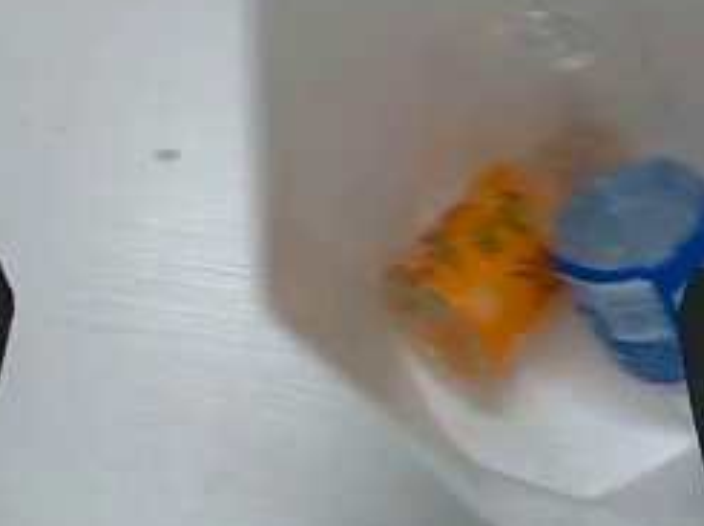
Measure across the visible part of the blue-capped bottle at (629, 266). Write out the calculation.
True size ≈ 7.7 cm
Edge pixels: (606, 350), (659, 159)
Size in the image = √((659 − 606)² + (350 − 159)²) = 198 px
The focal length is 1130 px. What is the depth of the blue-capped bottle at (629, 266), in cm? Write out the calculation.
Distance = focal length × true size ÷ size in the image = 1130 × 7.7 ÷ 198 = 43.9 cm
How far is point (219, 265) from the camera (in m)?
0.526
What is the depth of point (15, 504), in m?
0.494
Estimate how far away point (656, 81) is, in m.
0.457
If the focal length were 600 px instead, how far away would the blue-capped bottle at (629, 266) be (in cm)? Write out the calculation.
Distance = focal length × true size ÷ size in the image = 600 × 7.7 ÷ 198 = 23.3 cm
